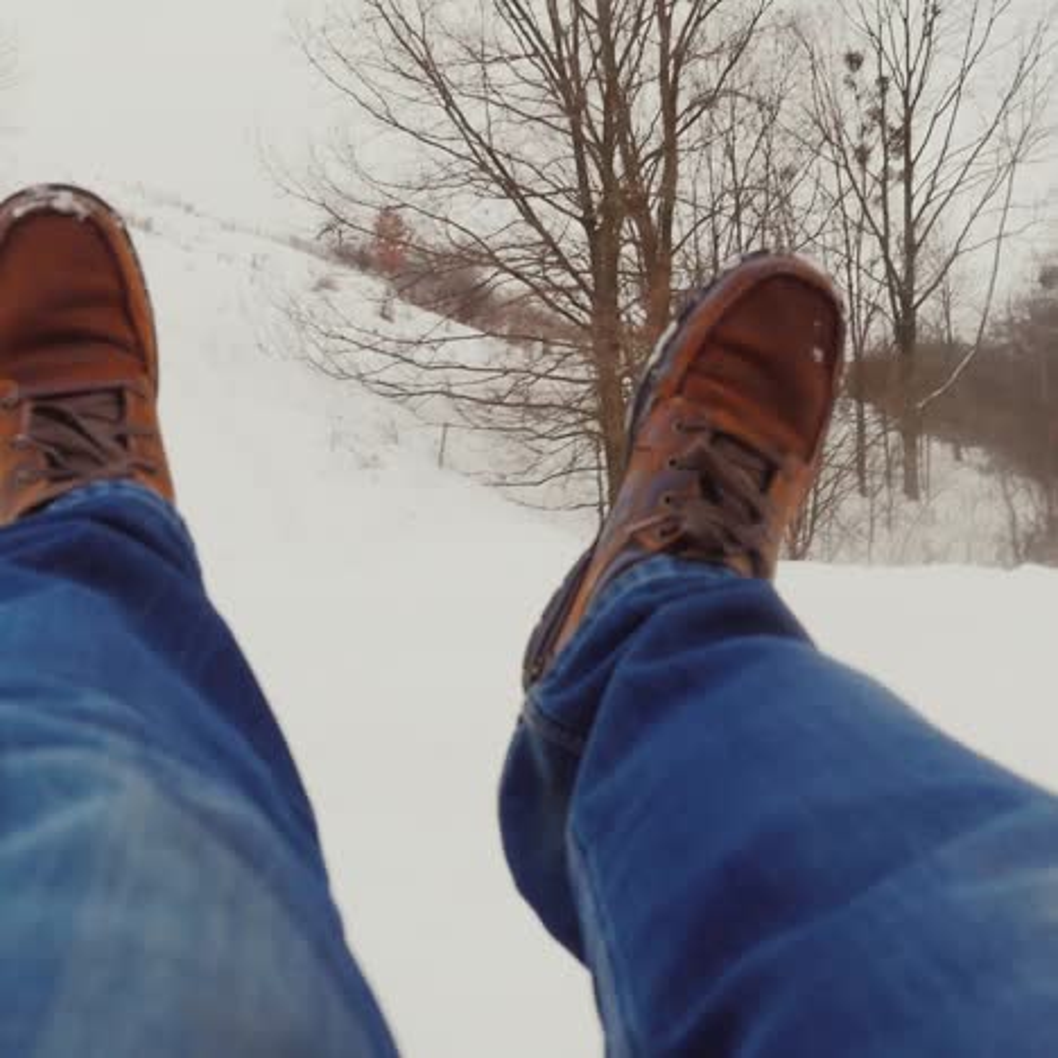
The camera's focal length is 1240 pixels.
- The spot at (335, 765) — depth? No need to be exact. Write numbers in words.
- seventy-six centimetres
- Can you tell how far the brown leather boot at (720, 435) is from the camera? No need to be exact. Write numbers in words.
- sixty-seven centimetres
- which of the spot at (344, 720) and the boot laces at (722, 500) does the camera see from farther away
- the spot at (344, 720)
- Kindly provide the distance between the brown leather boot at (720, 435) and the boot laces at (722, 500). No need to be exact. Write numbers in words.
- five centimetres
- How much farther from the camera is the spot at (561, 713) than the spot at (934, 801)? No need to be exact. Write numbers in words.
- eleven centimetres
- Estimate, in the real 3D scene, the distance from the spot at (561, 713) to the spot at (335, 765). No need to be exact. Write numbers in words.
- twenty-seven centimetres
